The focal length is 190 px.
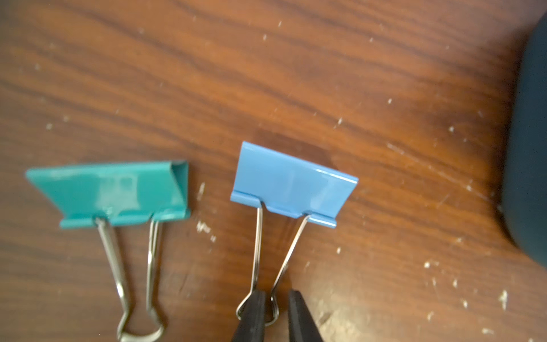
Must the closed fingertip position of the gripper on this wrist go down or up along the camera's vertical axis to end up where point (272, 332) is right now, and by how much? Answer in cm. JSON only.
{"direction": "down", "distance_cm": 1.9}

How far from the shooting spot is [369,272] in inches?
4.00

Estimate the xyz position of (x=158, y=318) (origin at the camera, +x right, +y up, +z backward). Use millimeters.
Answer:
(-53, -59, -88)

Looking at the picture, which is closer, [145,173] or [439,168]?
[145,173]

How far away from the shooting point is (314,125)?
3.89 inches

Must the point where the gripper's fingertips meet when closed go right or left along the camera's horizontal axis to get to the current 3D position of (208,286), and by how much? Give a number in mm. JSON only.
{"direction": "left", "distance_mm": 31}

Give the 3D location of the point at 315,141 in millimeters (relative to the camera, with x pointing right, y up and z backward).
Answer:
(21, 19, -99)

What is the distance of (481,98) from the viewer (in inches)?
4.36

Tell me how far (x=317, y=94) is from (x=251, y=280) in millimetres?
94

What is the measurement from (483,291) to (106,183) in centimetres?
20.1

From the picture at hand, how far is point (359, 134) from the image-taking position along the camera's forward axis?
0.334 feet

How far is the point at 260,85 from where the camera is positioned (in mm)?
95

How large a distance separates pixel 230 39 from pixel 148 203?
0.266ft

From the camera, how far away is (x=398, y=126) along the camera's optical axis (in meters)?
0.10

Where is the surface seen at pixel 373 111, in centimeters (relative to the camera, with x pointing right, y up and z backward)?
(5.4, 3.5, -10.3)

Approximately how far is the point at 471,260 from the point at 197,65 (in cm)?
17.9

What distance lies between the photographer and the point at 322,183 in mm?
88

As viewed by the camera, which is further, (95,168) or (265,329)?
(265,329)

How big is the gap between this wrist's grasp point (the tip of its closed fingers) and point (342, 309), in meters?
0.04

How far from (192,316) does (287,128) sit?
9.6 cm

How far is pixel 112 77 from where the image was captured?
0.09 m

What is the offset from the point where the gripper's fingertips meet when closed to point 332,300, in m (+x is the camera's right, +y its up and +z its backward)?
(0.030, -0.007, -0.003)

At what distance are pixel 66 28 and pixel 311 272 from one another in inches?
6.05

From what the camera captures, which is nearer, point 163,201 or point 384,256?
point 163,201

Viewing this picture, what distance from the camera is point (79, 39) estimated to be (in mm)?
85
